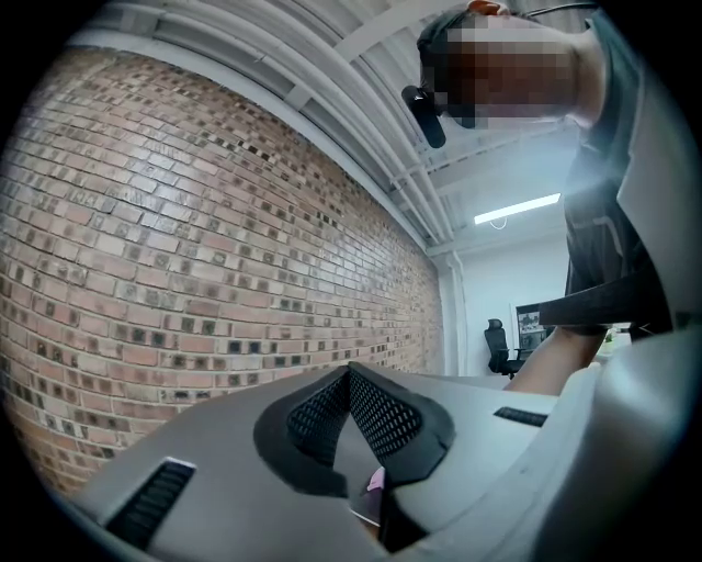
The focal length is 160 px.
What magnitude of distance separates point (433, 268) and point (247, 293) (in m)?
3.26

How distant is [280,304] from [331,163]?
1134 millimetres

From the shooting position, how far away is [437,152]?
1.26 metres

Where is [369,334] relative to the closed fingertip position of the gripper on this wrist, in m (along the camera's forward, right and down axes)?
(0.992, 0.116, 0.346)

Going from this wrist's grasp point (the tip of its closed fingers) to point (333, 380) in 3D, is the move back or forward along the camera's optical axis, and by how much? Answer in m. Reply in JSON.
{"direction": "back", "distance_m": 0.022}

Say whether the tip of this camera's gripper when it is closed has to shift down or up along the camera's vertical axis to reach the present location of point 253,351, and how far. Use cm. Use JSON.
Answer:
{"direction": "down", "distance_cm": 23.2}

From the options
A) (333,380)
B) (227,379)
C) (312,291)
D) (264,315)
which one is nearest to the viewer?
(333,380)

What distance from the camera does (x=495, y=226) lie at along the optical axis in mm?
2172

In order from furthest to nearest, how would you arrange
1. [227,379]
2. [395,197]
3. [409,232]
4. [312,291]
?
[409,232] → [395,197] → [312,291] → [227,379]

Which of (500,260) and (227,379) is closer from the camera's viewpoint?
(227,379)

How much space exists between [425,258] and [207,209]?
281.6cm

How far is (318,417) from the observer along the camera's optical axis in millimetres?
70

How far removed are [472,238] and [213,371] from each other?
333.5 cm

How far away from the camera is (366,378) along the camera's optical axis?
83mm

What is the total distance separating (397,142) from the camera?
54.67 inches

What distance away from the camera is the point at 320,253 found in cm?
89.9

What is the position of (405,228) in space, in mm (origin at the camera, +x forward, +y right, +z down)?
(2115, 728, -646)

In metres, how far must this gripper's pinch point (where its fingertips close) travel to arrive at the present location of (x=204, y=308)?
0.60

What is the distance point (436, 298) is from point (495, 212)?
172.8 cm

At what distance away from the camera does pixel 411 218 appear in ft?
7.92

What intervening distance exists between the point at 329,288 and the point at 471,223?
3115 mm

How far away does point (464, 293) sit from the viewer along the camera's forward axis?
274.5 centimetres

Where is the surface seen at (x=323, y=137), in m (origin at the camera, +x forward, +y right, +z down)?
(1.105, -0.231, -1.139)

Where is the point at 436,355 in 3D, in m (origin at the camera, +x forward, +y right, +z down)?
(2.346, 1.369, 1.269)

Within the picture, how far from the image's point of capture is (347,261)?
106.5cm

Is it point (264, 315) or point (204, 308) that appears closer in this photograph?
point (204, 308)
